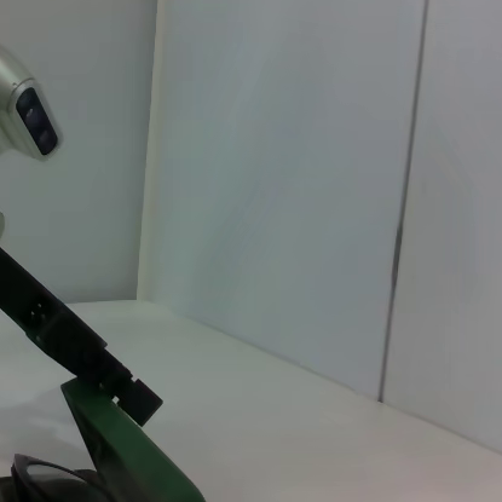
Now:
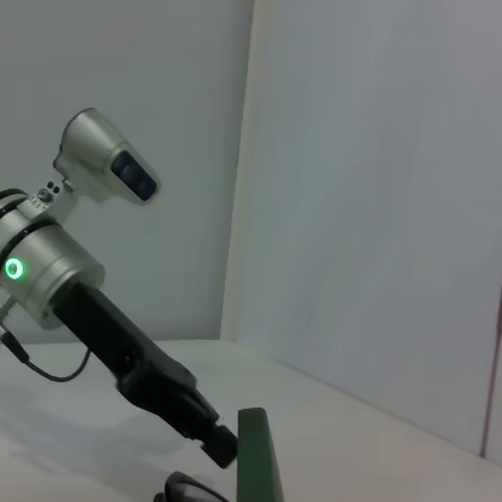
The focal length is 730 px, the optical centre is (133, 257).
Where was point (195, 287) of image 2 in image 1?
[110, 248]
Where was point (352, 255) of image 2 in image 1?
[259, 212]
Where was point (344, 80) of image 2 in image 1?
[248, 37]
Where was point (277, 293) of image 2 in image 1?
[190, 252]
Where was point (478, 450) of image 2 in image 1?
[376, 395]
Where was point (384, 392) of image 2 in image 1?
[290, 344]
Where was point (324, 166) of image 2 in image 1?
[231, 124]
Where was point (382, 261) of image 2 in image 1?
[287, 217]
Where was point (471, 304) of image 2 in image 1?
[367, 255]
